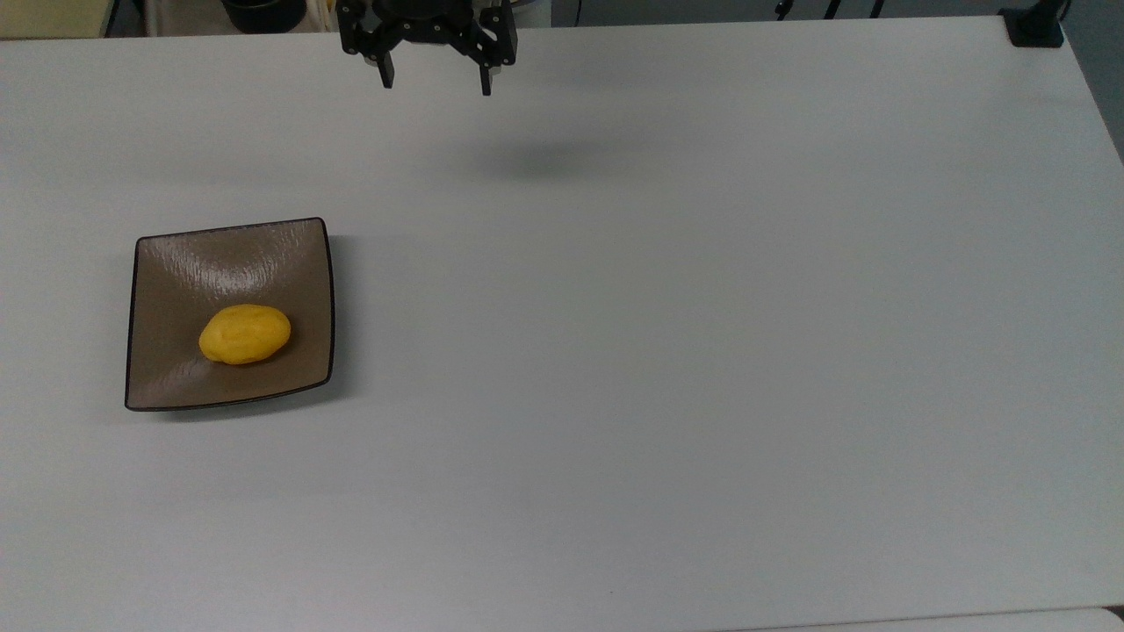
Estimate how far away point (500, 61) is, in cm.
68.6
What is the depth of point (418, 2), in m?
0.602
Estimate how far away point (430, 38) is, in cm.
67.1
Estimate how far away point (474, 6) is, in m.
0.646
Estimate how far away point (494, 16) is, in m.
0.640
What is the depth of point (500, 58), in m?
0.684
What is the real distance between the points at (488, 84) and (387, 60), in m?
0.095
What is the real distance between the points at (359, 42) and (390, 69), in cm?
4.7
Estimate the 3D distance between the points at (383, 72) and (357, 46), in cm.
3.4
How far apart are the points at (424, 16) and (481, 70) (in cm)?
9.4
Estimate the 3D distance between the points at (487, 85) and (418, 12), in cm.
12.3
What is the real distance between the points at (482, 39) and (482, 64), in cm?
2.2
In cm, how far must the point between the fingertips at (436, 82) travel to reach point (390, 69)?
4.4
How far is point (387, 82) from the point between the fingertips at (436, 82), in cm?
4.5
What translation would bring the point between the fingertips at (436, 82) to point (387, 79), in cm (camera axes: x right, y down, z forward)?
-4.3, 0.1, -1.4
